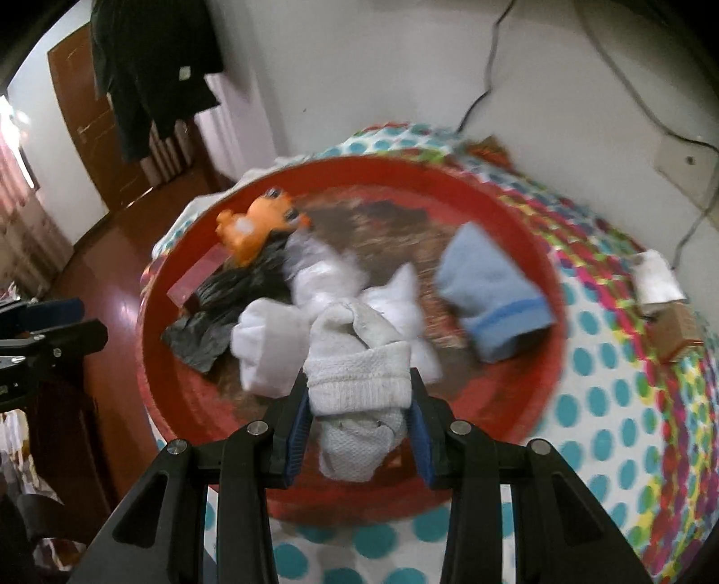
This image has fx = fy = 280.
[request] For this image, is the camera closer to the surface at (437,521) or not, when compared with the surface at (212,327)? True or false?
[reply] true
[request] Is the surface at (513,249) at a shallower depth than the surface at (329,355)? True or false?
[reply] false
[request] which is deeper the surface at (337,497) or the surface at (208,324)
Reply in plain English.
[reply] The surface at (208,324), by depth.
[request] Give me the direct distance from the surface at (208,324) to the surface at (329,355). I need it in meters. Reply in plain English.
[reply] My estimate is 0.127 meters.
